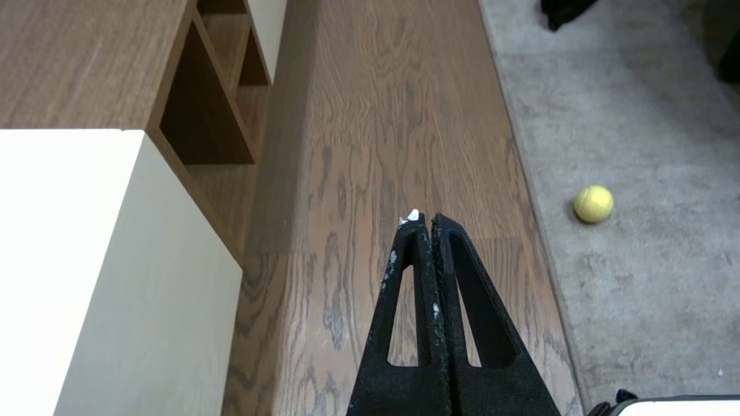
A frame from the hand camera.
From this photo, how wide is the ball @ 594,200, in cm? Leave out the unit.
6.6
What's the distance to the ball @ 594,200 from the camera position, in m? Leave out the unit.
0.766
